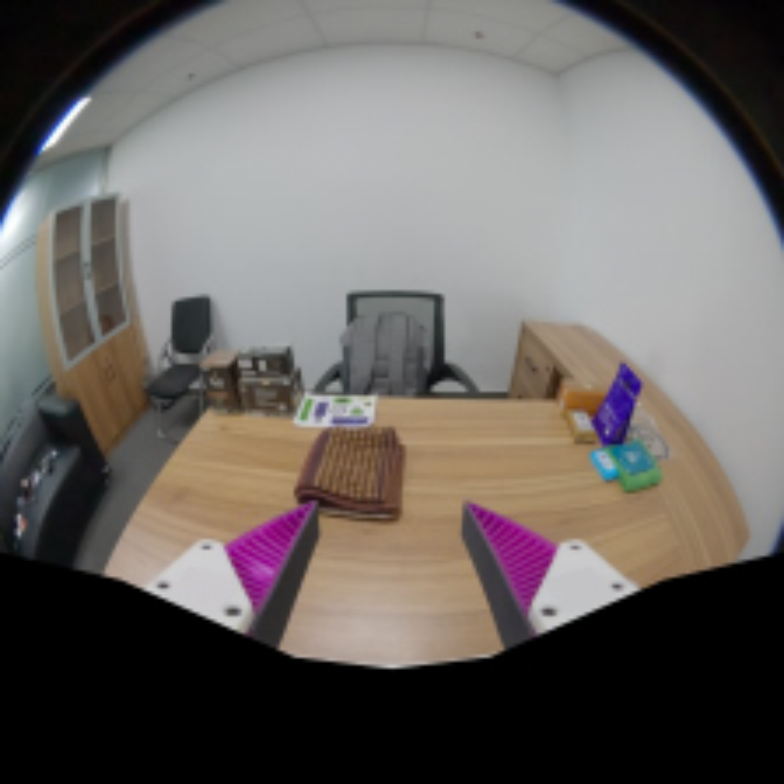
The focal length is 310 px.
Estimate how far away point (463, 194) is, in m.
1.429
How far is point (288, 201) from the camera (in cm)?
144.1
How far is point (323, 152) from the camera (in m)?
1.295
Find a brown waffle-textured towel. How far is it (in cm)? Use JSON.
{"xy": [348, 470], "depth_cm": 53.4}
